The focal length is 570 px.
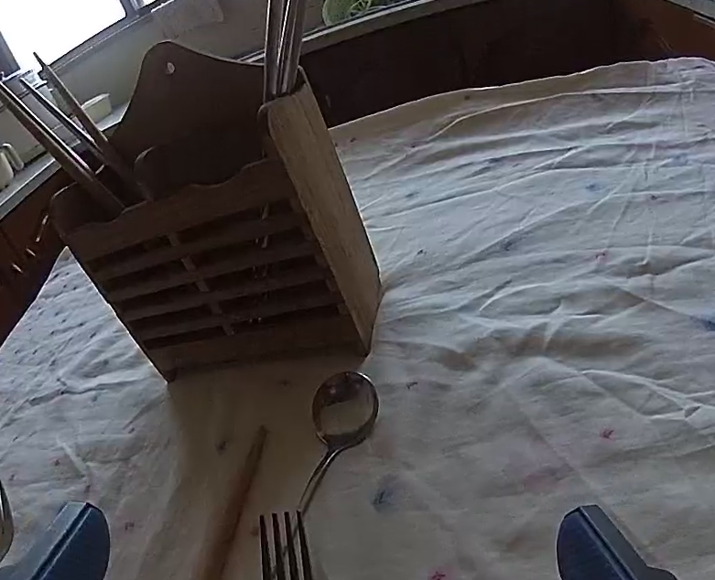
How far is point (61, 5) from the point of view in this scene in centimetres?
185.6

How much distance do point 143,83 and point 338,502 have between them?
250 mm

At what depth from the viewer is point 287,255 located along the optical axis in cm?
27.1

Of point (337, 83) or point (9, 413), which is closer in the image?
point (9, 413)

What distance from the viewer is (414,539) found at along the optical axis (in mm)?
198

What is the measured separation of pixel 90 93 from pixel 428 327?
207.1 centimetres

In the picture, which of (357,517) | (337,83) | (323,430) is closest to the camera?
(357,517)

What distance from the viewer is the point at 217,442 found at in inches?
11.01

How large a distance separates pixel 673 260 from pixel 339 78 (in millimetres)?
1085

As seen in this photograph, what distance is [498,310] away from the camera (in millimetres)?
289

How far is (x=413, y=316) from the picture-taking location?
0.311 meters

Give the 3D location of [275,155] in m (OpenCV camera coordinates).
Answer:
(-0.035, -0.059, 0.239)

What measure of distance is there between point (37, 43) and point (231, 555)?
97.39 inches

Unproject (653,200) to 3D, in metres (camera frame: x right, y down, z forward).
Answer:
(0.186, -0.060, 0.318)

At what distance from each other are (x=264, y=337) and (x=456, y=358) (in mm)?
107

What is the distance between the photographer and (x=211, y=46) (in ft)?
5.664

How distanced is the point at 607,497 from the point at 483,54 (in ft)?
3.762

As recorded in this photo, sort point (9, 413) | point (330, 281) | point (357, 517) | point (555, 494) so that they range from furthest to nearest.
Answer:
1. point (9, 413)
2. point (330, 281)
3. point (357, 517)
4. point (555, 494)

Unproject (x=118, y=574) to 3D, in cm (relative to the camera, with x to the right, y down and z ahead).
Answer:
(-11.3, 13.3, 22.5)

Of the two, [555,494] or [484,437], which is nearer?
[555,494]

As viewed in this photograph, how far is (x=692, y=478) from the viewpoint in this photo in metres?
0.171

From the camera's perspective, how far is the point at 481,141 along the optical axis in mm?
470

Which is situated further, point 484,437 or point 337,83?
point 337,83
